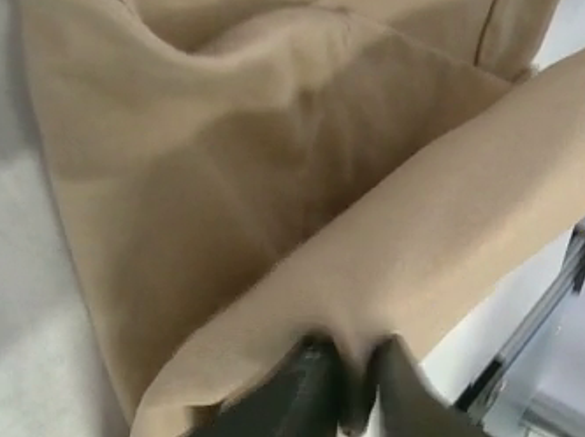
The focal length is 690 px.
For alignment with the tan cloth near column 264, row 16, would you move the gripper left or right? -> left
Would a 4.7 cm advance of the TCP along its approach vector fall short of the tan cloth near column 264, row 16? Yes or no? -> yes
